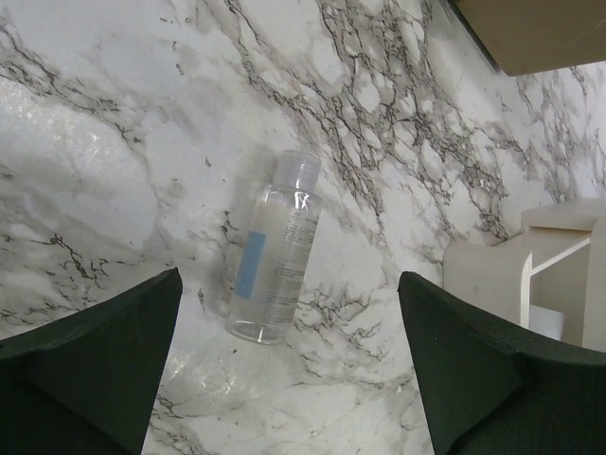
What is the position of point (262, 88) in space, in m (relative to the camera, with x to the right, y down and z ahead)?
(-0.028, -0.093, 0.240)

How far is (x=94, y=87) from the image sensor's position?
190mm

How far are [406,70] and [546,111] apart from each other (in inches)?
9.69

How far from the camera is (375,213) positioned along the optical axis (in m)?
0.306

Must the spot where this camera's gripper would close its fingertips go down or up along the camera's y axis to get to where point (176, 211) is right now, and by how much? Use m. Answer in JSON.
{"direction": "up", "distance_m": 0.031}

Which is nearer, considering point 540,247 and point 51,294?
point 51,294

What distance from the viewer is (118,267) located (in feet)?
0.674

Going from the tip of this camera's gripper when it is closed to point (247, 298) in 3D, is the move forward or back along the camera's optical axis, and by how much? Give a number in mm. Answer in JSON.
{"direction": "forward", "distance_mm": 66}

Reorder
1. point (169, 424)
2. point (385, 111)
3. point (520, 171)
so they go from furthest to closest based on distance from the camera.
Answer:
1. point (520, 171)
2. point (385, 111)
3. point (169, 424)

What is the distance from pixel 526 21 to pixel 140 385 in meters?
0.373

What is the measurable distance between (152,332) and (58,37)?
0.157 m

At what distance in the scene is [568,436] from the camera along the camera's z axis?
0.059 metres

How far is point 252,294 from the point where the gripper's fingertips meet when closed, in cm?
7.2

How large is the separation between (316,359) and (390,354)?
0.083 m

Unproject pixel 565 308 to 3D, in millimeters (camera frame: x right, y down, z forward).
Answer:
(287, 84, 405)

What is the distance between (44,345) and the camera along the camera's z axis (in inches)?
3.00

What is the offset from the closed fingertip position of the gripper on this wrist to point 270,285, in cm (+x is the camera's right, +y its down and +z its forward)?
(-1.4, 1.2, 6.6)

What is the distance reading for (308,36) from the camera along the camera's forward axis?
254 millimetres

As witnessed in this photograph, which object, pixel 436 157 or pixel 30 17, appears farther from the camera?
pixel 436 157

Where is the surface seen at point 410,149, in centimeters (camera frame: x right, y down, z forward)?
(9.0, -7.2, 32.1)

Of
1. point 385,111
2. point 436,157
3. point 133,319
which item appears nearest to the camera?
point 133,319

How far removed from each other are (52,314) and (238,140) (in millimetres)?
141

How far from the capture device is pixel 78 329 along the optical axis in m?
0.087

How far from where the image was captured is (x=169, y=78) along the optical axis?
209 mm

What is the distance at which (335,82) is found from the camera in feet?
0.888

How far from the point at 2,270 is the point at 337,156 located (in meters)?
0.212

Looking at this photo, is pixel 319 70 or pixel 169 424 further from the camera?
pixel 319 70
